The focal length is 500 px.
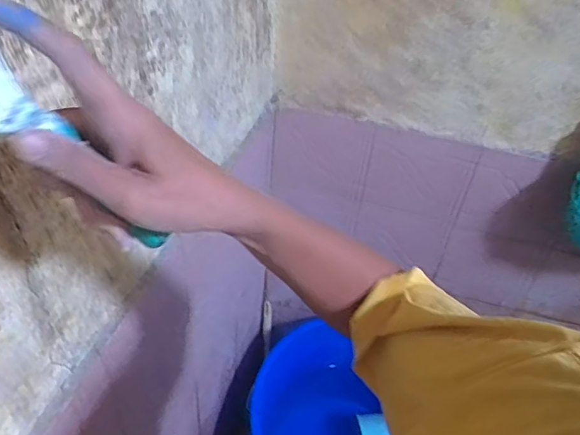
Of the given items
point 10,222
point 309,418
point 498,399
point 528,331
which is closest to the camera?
point 498,399

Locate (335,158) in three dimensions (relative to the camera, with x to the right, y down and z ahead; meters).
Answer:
(0.093, -0.121, 1.022)

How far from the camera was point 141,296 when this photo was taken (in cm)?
60.3

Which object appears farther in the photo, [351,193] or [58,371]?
[351,193]

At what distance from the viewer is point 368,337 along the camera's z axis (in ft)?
1.260

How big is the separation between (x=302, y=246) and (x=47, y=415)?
1.025 ft

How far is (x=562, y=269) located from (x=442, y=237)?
0.776 feet

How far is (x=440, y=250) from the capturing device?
3.600ft

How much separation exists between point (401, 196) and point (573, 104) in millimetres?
350

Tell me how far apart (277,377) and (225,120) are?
1.814 feet

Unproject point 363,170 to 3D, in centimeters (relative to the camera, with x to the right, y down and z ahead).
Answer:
(15.1, -9.6, 102.8)

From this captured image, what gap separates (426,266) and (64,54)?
1013 mm

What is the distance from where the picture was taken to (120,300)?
1.851 ft

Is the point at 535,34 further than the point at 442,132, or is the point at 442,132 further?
the point at 442,132

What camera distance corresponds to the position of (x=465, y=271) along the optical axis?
1.105 metres

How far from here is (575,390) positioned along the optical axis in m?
0.238

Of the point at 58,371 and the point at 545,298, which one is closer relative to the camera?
the point at 58,371

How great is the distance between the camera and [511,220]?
948mm

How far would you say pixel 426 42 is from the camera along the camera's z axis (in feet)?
2.671

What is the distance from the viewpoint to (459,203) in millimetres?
1002

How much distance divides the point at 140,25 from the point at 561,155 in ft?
2.408

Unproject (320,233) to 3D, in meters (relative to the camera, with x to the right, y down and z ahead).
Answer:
(0.023, 0.012, 0.372)

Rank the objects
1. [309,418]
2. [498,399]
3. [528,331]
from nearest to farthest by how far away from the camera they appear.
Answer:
[498,399] → [528,331] → [309,418]
